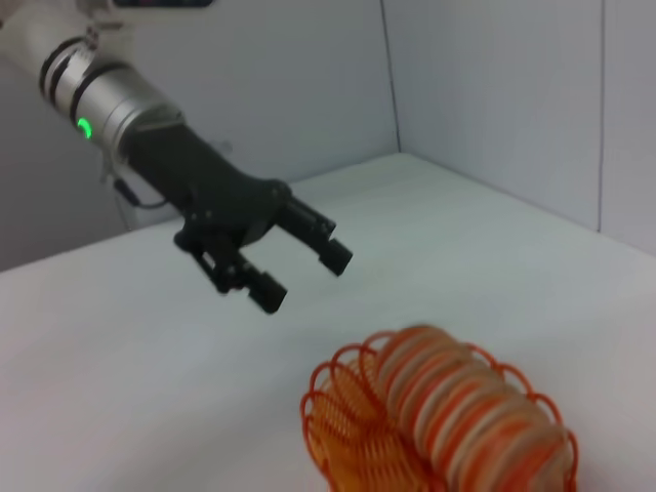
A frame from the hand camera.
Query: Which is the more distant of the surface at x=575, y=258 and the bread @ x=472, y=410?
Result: The surface at x=575, y=258
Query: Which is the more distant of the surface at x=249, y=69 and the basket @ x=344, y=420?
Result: The surface at x=249, y=69
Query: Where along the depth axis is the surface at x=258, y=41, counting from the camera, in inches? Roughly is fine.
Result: 32 inches
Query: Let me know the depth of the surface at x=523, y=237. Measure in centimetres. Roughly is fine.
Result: 61 centimetres
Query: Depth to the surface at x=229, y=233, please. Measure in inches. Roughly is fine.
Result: 14 inches
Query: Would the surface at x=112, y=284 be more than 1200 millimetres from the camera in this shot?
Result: No
